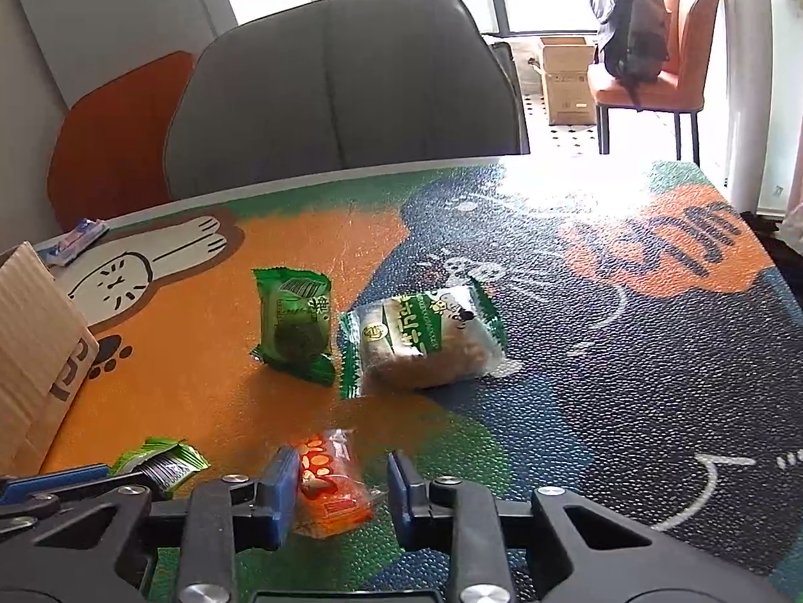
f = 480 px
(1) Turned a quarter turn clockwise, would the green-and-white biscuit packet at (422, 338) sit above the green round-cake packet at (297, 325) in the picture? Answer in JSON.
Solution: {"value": "no"}
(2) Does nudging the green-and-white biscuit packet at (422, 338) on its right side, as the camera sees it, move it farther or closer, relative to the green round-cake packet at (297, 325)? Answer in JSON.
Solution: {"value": "closer"}
